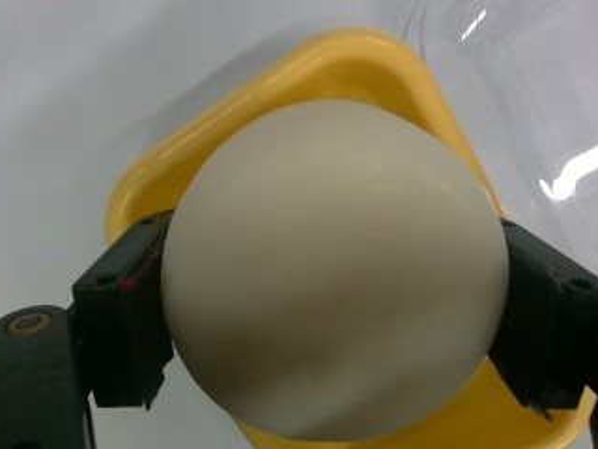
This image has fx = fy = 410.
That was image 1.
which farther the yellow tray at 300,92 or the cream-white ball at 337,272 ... The yellow tray
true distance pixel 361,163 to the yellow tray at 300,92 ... 34 mm
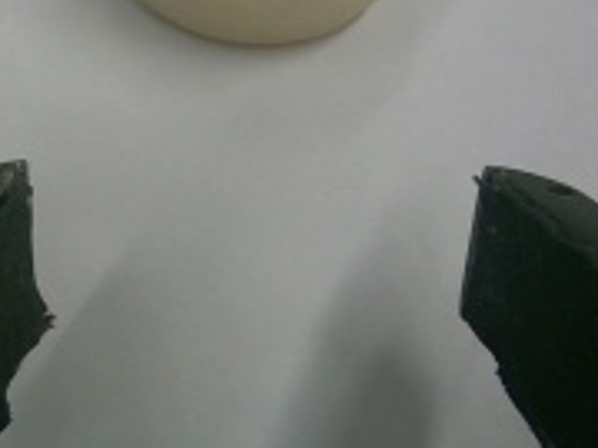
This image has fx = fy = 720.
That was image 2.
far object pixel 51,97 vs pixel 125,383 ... Pixel 51,97
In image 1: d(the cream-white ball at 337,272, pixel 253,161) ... 24 mm
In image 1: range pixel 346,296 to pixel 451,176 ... 28 mm
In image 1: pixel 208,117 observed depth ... 96 mm
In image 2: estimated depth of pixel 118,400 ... 112 mm
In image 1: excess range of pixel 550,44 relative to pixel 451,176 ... 51 mm
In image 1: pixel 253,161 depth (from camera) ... 71 mm
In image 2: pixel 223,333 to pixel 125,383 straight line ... 18 mm
